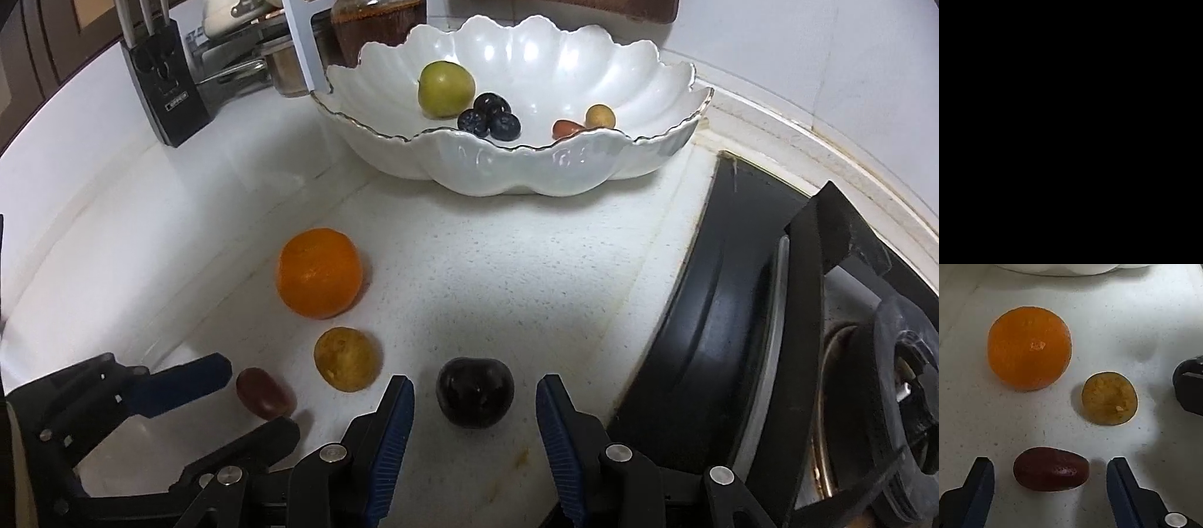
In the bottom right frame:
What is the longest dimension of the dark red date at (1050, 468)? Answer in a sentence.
It's 1.3 in long.
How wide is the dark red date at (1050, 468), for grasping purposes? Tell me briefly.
Roughly 0.8 in.
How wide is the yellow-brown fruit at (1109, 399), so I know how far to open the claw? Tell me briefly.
Best guess: 1.1 in.
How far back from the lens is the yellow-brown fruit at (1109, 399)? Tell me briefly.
Estimated at 5.3 in.
